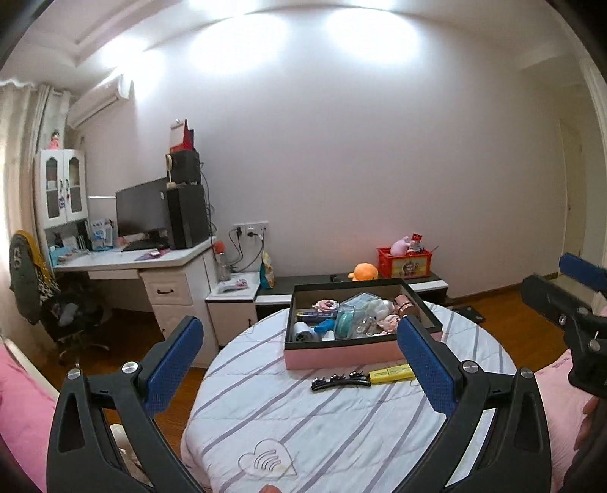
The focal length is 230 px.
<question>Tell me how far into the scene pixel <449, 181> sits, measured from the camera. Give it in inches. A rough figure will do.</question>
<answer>56 inches</answer>
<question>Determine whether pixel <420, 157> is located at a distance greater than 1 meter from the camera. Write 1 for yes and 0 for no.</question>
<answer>1</answer>
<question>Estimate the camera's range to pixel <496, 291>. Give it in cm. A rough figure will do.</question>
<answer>161 centimeters</answer>
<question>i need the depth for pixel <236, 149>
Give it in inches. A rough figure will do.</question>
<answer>56 inches</answer>
